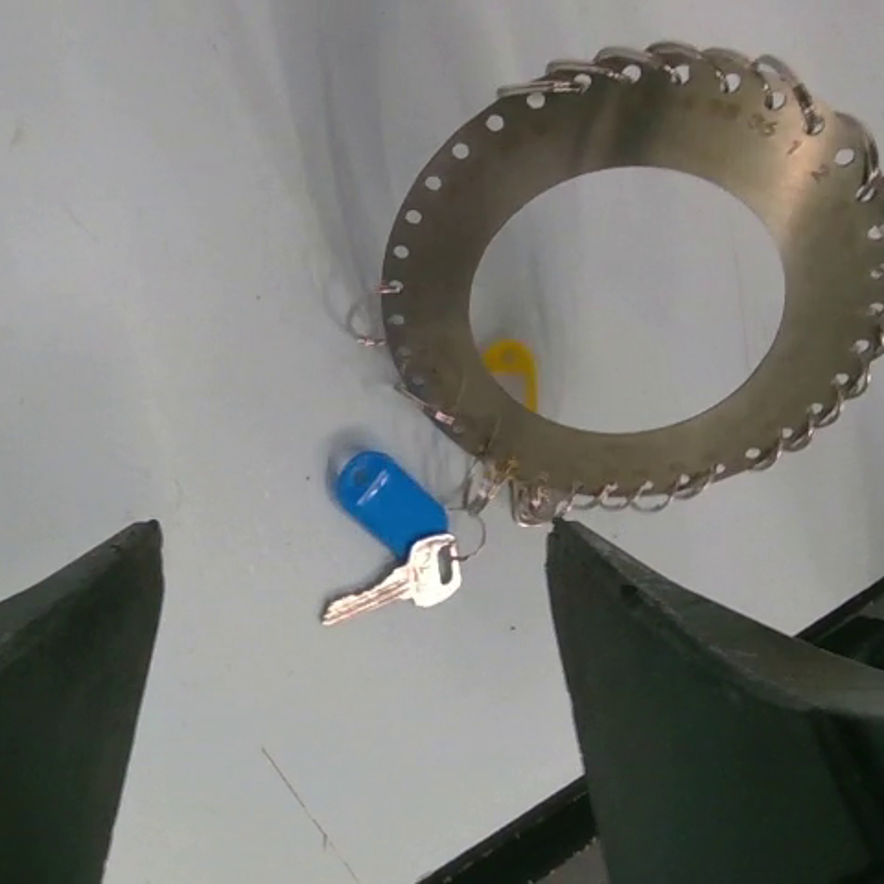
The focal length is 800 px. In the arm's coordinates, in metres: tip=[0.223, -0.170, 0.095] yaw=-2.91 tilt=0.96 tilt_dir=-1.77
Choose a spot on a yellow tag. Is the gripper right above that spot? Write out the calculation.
Yellow tag: at (516, 358)
Where the gripper would land: (196, 502)
Gap right in the image: about 0.119 m
Gap up in the image: about 0.045 m
Image right, in the arm's axes = (cos(yaw), sin(yaw)) = (cos(-2.91), sin(-2.91)) = (-0.973, -0.230)
Image up, in the arm's axes = (-sin(yaw), cos(yaw)) = (0.230, -0.973)
Move = gap right * image right + gap up * image up = 0.119 * (-0.973, -0.230) + 0.045 * (0.230, -0.973) = (-0.105, -0.071) m
Goal = tip + move = (0.223, -0.170) + (-0.105, -0.071) = (0.118, -0.241) m
Length of the move = sqrt((-0.105)^2 + (-0.071)^2) = 0.127 m
Lined up (within 0.02 m)? 0.127 >= 0.02, so no
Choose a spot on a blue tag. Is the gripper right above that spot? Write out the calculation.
Blue tag: at (382, 496)
Where the gripper would land: (196, 502)
Gap right in the image: about 0.057 m
Gap up in the image: about -0.001 m
Image right, in the arm's axes = (cos(yaw), sin(yaw)) = (cos(-2.91), sin(-2.91)) = (-0.973, -0.230)
Image up, in the arm's axes = (-sin(yaw), cos(yaw)) = (0.230, -0.973)
Move = gap right * image right + gap up * image up = 0.057 * (-0.973, -0.230) + (-0.001) * (0.230, -0.973) = (-0.056, -0.012) m
Goal = tip + move = (0.223, -0.170) + (-0.056, -0.012) = (0.167, -0.182) m
Length of the move = sqrt((-0.056)^2 + (-0.012)^2) = 0.057 m
Lined up (within 0.02 m)? 0.057 >= 0.02, so no
